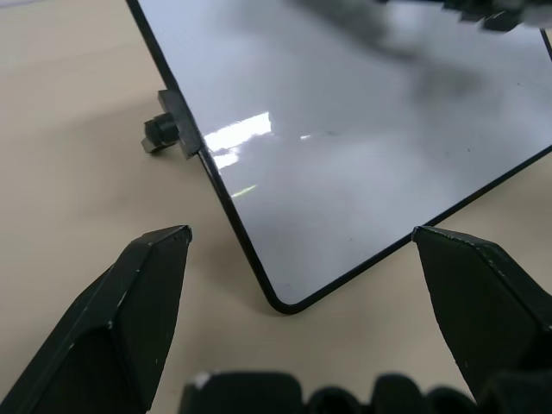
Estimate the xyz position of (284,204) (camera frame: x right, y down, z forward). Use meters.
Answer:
(0.004, -0.002, 0.158)

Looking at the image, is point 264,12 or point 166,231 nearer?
point 166,231

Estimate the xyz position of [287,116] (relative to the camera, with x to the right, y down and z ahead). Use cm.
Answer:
(0.6, -4.5, 16.3)

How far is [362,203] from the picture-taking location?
0.170 m

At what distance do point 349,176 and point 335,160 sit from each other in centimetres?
1.0

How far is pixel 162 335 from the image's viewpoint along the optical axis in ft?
0.259

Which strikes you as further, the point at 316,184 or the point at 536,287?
the point at 316,184

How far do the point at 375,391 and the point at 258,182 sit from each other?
0.108m

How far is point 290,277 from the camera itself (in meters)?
0.152

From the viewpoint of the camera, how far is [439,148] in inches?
7.47

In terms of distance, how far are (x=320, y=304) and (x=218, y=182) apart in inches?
3.00

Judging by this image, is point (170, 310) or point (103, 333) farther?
point (170, 310)

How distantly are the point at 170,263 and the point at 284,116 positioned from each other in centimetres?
10.1

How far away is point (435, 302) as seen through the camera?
9.1 centimetres

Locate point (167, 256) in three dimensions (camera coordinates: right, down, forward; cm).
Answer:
(-2.7, 1.2, 8.4)

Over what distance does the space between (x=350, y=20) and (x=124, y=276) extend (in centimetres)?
17.2

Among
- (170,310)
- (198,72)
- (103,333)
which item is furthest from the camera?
(198,72)

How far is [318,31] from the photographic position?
0.172 metres

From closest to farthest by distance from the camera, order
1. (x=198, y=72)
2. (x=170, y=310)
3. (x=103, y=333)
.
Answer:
(x=103, y=333) < (x=170, y=310) < (x=198, y=72)

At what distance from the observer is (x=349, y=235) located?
0.541 ft

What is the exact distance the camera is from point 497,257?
7.3 cm

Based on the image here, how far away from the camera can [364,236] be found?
0.167 m

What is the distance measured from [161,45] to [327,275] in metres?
0.126
